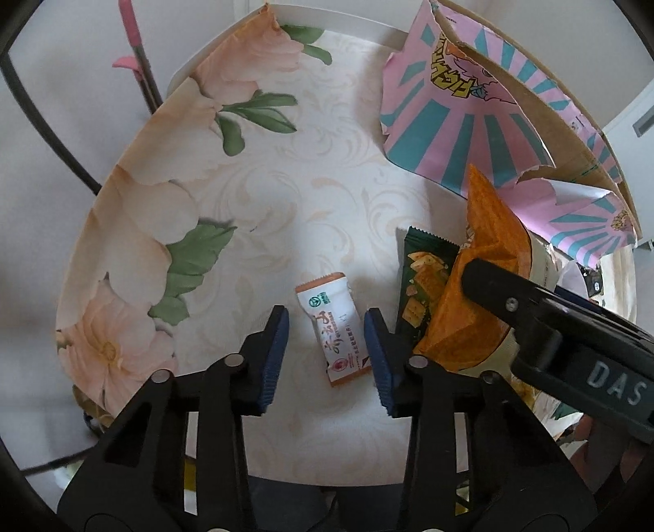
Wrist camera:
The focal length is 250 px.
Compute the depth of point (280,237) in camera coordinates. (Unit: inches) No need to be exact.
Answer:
Looks like 5 inches.
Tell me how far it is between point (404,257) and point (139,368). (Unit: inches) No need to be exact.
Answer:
I get 7 inches.
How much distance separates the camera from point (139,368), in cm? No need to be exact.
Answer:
The depth is 10 centimetres.
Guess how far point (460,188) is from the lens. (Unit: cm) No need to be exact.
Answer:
Close to 17 centimetres.
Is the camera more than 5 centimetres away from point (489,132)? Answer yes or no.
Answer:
Yes
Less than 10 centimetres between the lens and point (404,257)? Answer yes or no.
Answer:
No
